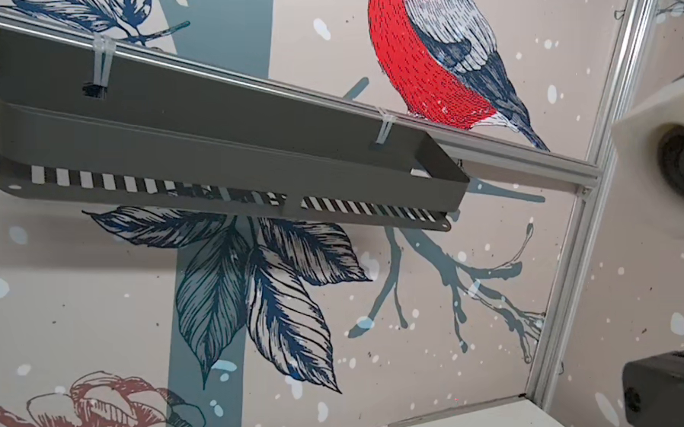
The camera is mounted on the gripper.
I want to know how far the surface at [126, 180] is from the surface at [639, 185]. Around 415mm.
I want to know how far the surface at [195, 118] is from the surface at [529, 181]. Around 525mm.
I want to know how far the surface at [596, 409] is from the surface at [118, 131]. Around 831mm.
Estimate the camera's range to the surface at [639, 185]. Around 117mm.
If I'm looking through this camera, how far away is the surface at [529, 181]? Around 824mm.
